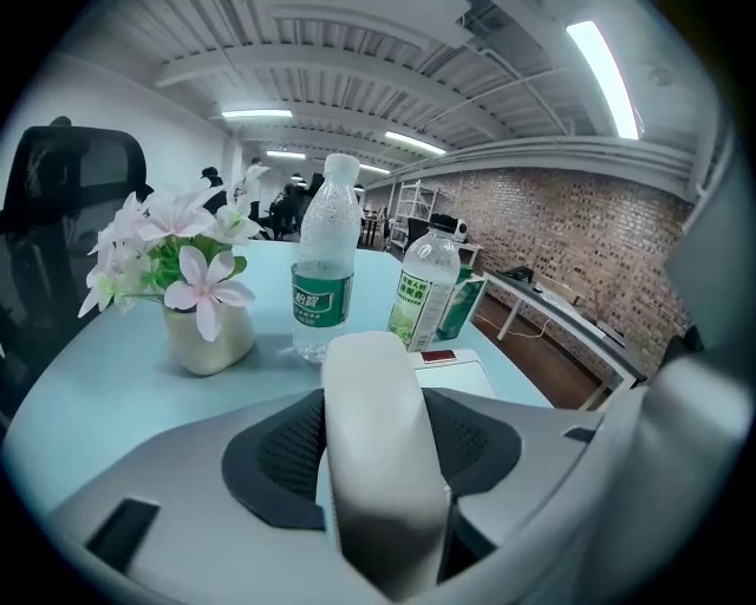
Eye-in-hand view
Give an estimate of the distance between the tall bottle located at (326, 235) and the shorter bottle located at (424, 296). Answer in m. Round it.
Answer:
0.12 m
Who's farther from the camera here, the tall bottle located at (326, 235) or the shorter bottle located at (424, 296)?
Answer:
the shorter bottle
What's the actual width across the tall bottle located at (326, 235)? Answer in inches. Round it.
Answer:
2 in
